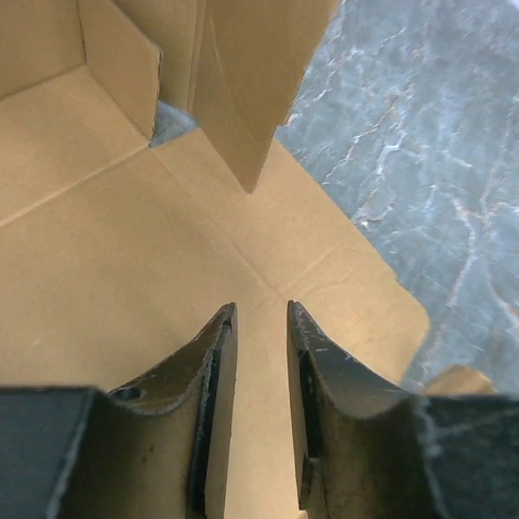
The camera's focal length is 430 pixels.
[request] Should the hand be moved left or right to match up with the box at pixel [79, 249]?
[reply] Left, I think.
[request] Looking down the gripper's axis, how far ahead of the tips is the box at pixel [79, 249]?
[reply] It's 5 centimetres.
